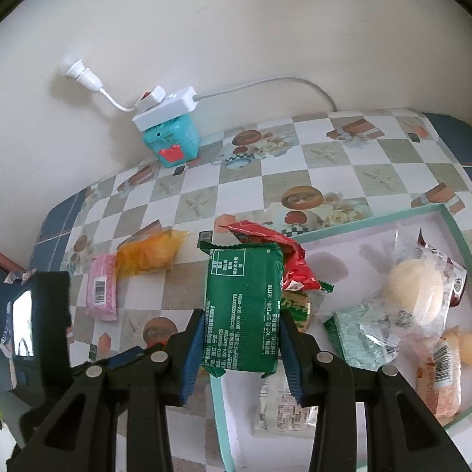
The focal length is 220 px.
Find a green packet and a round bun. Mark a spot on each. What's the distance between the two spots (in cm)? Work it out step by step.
Green packet: at (244, 274), depth ≈ 11.6 cm
Round bun: at (413, 287), depth ≈ 12.9 cm
Gap in the image plane ≈ 12.9 cm
Depth gap = 12.9 - 11.6 = 1.3 cm
Distance = √(gap in the image plane² + depth gap²) = √(12.9² + 1.3²) = 13.0 cm
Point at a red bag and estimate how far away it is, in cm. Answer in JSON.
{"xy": [249, 235], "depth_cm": 15.6}
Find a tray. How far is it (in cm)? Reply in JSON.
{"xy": [362, 243], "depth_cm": 21.7}
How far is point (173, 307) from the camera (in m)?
0.254
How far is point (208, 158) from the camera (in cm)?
36.2
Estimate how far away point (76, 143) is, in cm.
36.7
